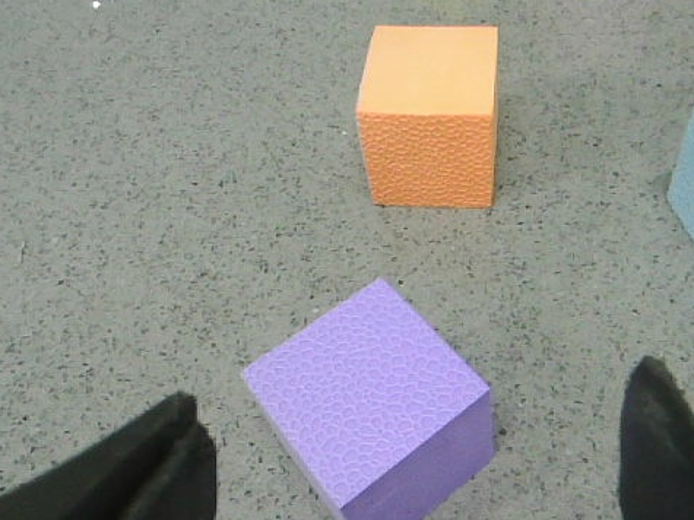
Q1. Could you tell me the width of the purple cube @ (x=380, y=411) (centimeters)? Leave out the unit.
A1. 6.0

